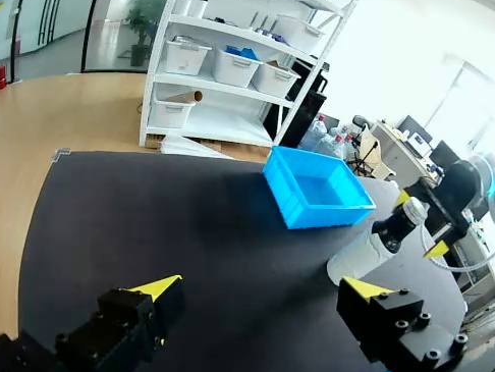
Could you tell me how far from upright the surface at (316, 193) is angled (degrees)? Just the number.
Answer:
88
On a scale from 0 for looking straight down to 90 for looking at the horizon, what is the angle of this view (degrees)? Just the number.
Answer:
51
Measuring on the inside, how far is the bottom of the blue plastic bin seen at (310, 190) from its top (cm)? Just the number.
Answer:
6.9
